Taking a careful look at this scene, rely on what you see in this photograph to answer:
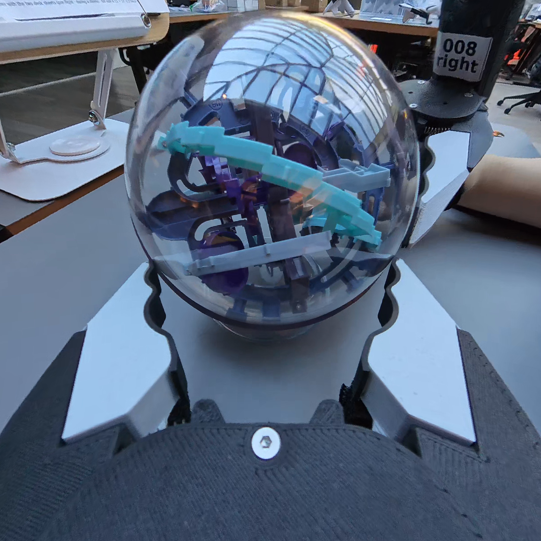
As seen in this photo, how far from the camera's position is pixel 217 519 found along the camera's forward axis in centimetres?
4.0

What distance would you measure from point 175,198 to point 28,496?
8.8 cm

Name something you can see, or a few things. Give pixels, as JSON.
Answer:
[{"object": "maze ball", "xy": [272, 184]}]

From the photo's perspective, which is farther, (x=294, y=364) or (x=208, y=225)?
(x=294, y=364)

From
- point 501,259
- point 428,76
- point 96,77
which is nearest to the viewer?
point 501,259

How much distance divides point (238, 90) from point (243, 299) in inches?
3.16

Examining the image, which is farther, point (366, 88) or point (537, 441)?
point (366, 88)

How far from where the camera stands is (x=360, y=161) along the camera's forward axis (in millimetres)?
95

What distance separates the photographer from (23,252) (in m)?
0.235

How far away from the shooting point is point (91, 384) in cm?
6.6

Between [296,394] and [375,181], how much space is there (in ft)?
0.451

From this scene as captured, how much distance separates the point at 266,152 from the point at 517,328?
0.845 feet

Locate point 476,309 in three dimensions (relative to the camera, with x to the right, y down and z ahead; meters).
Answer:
(0.183, 0.035, 0.213)

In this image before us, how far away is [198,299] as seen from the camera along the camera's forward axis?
11.1 cm

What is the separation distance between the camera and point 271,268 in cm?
10.2

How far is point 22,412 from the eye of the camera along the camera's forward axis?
0.197ft

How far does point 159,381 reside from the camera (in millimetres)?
66

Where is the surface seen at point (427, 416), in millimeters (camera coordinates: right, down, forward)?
(37, 35, 57)
